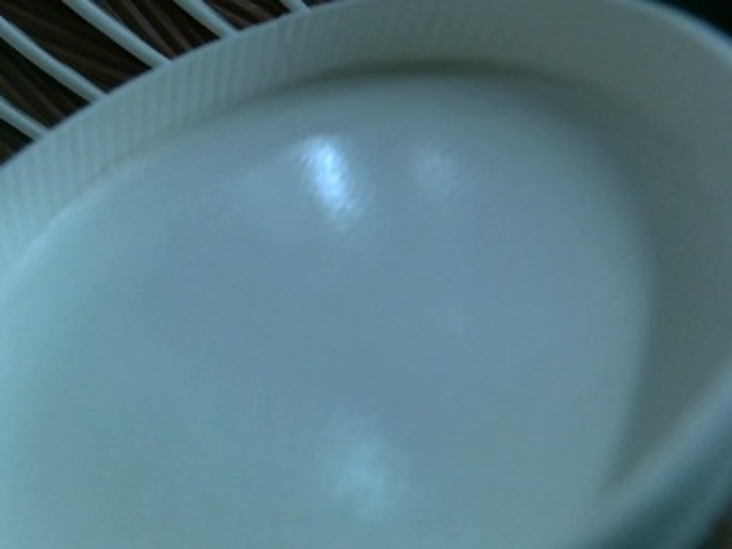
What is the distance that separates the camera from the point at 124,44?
0.333 feet

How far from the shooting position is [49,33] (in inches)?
3.98

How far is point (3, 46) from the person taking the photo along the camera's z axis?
102 millimetres

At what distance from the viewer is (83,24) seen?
0.338 ft

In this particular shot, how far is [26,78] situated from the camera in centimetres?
10.4

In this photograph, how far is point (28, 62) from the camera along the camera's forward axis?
0.104 m
